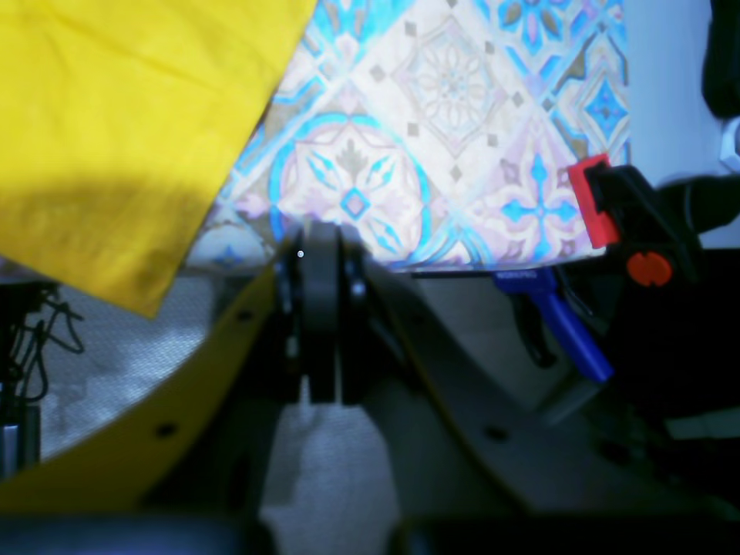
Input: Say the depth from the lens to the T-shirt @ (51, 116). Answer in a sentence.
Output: The range from the camera to the T-shirt @ (51, 116) is 0.148 meters.
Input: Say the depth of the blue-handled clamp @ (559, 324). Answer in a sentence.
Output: The range from the camera to the blue-handled clamp @ (559, 324) is 0.350 meters.
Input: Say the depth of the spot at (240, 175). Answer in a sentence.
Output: The range from the camera to the spot at (240, 175) is 0.181 meters.
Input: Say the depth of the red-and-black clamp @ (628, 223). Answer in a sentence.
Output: The range from the camera to the red-and-black clamp @ (628, 223) is 0.271 meters.
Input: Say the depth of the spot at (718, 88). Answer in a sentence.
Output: The range from the camera to the spot at (718, 88) is 0.334 meters.
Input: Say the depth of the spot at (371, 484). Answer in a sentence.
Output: The range from the camera to the spot at (371, 484) is 1.076 meters.
